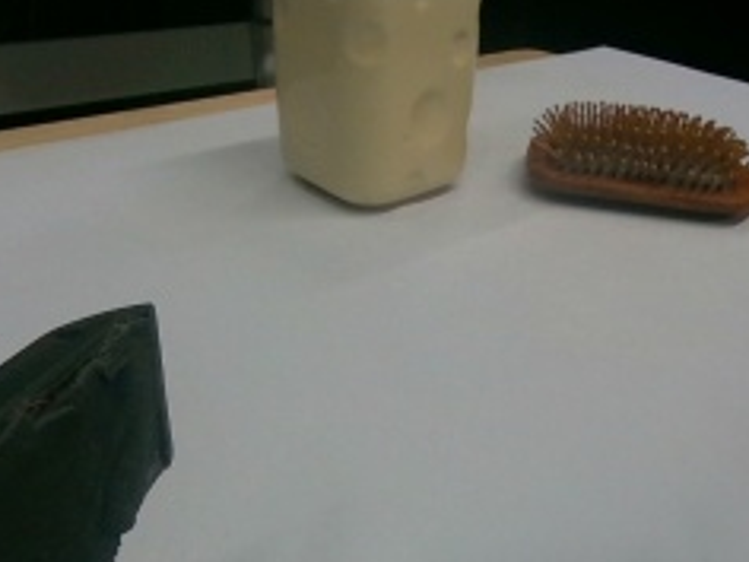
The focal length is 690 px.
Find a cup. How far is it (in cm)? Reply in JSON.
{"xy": [372, 11], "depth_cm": 30.0}
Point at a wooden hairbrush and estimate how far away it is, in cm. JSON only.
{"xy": [620, 153], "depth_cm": 36.8}
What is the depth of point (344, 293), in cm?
29.1
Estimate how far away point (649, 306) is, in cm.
29.8
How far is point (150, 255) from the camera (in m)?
0.308
